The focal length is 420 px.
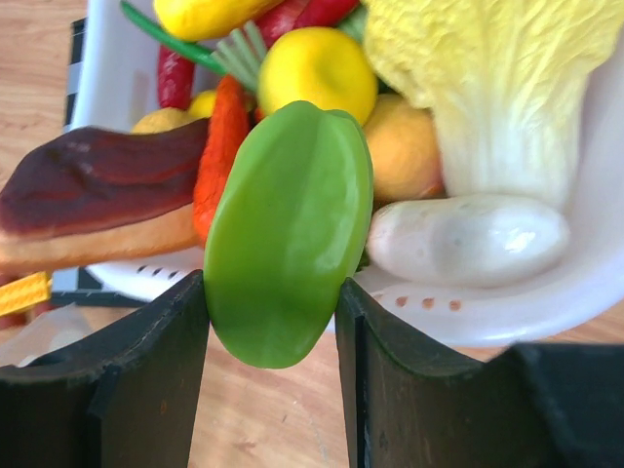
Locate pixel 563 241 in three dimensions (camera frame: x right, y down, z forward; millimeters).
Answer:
(119, 3, 204)

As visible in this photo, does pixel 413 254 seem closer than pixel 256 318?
No

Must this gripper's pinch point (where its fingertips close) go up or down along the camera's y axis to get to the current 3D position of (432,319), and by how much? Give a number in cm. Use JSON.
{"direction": "down", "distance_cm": 2.0}

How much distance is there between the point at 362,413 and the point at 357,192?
0.061m

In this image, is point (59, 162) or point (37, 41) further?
point (37, 41)

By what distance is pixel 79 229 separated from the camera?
223 mm

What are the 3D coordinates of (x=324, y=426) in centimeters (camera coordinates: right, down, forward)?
(1.0, 15.8, 34.4)

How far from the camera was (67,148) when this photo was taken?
0.230 m

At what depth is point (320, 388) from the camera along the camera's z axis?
34.9 centimetres

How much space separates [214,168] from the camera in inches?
9.89

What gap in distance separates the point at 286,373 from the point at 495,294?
218 millimetres

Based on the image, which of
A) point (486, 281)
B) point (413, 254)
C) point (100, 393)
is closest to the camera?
point (100, 393)

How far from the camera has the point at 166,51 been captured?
0.326 m

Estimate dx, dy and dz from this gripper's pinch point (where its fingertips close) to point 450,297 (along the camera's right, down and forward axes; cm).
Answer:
(7.7, 1.2, 4.6)

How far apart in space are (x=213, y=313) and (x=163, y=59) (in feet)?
0.888

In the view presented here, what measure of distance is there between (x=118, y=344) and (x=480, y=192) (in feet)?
0.710

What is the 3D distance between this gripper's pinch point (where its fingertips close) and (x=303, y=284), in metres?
0.021

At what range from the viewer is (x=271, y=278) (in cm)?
12.9

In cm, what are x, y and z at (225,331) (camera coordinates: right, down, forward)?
(-2.9, 3.2, 13.7)

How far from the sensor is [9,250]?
204 mm

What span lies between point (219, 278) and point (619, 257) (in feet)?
0.512

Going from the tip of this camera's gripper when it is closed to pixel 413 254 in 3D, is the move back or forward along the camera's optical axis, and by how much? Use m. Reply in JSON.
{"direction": "forward", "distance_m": 0.095}

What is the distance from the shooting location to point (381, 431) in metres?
0.070

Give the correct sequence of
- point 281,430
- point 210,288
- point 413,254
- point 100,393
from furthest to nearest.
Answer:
point 281,430
point 413,254
point 210,288
point 100,393

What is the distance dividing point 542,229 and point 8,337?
0.558 meters

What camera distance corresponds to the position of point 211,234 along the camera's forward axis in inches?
4.81

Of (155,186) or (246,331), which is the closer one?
(246,331)
